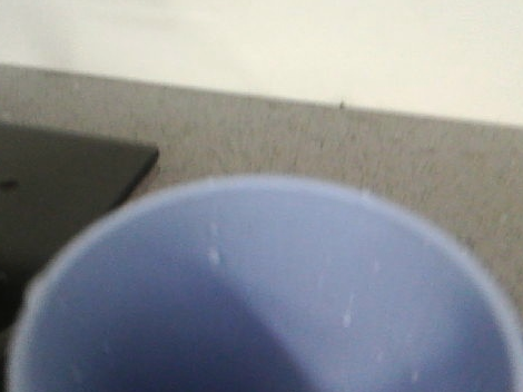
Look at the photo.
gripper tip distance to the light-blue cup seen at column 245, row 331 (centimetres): 1.4
